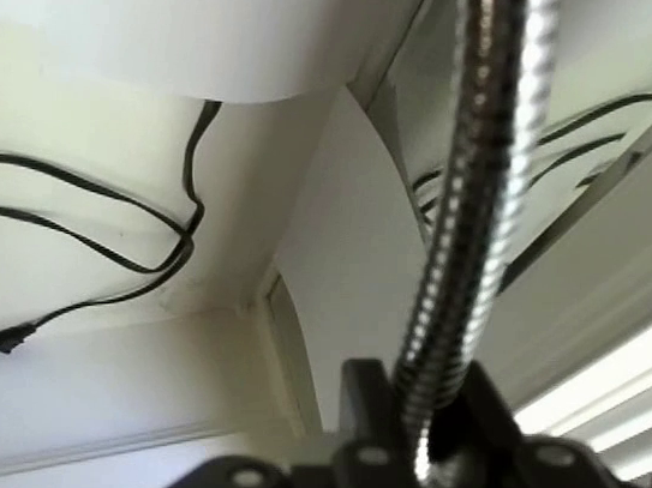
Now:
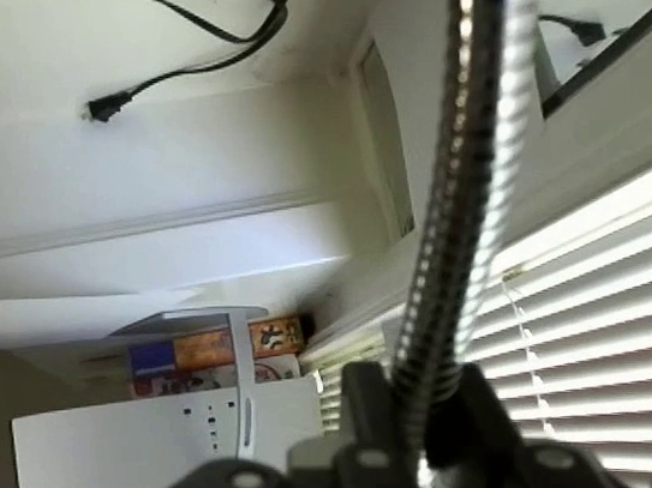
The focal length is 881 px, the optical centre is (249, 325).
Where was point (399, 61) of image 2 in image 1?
[304, 292]
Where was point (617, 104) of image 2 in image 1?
[521, 321]
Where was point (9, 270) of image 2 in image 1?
out of view
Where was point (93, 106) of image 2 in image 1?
out of view
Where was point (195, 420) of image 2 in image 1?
out of view
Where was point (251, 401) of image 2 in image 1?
out of view
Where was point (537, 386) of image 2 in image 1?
out of view
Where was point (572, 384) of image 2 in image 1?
out of view
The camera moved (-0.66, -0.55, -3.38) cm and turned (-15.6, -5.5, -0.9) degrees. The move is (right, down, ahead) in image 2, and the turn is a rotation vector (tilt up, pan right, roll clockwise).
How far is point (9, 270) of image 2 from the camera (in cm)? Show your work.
Same point in image 1: out of view, so can't triangulate
Estimated depth ≈ 85.4 cm
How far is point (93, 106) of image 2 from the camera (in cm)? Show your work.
Same point in image 1: out of view, so can't triangulate
Estimated depth ≈ 86.6 cm
